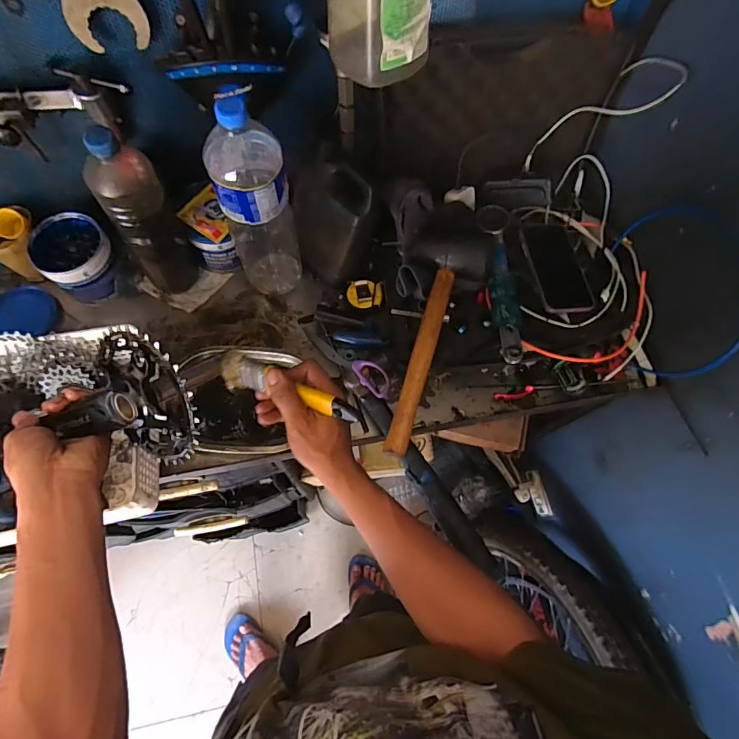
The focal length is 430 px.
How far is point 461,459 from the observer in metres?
1.124

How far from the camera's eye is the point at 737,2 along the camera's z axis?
0.474 metres

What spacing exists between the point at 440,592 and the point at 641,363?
49.1 centimetres

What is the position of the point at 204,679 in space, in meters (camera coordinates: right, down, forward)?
(-0.456, 0.857, 1.193)

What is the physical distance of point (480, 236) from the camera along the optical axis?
2.059ft

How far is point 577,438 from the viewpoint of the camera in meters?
0.919

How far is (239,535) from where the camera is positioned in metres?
1.202

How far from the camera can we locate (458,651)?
1.242ft

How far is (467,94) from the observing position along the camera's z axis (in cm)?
58.6

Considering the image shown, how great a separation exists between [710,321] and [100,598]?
2.408 ft

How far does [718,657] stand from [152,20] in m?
1.118

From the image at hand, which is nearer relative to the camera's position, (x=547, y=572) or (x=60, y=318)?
(x=60, y=318)

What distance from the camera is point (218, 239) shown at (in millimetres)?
626

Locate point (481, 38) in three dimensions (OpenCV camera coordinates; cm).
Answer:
(13.9, -41.1, 53.7)

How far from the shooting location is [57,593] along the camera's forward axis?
0.332m

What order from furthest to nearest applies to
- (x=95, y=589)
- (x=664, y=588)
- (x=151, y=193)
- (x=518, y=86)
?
(x=664, y=588), (x=518, y=86), (x=151, y=193), (x=95, y=589)

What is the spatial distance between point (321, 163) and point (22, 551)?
20.76 inches

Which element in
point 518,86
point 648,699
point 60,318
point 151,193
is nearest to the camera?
point 648,699

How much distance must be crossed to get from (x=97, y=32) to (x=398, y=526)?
60.4 centimetres

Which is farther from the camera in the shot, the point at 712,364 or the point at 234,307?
the point at 234,307

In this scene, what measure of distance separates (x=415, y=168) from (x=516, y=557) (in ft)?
2.587

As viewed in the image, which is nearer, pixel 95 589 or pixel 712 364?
pixel 95 589

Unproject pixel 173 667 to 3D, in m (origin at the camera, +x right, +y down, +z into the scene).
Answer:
(-0.544, 0.828, 1.199)
